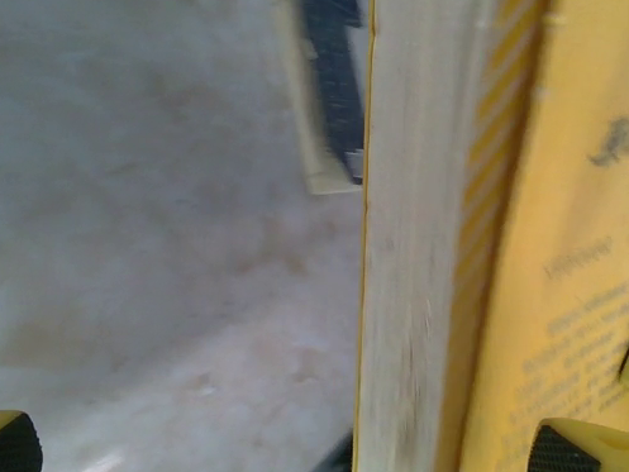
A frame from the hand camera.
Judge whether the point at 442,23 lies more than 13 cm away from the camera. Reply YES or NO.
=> NO.
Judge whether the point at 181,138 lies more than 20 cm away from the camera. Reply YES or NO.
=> YES.
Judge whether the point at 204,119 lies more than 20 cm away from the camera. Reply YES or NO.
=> YES.
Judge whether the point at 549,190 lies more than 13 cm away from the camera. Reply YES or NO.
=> NO.
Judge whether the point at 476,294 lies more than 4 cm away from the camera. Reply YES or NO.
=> YES.
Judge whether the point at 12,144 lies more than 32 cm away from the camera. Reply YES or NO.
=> NO.
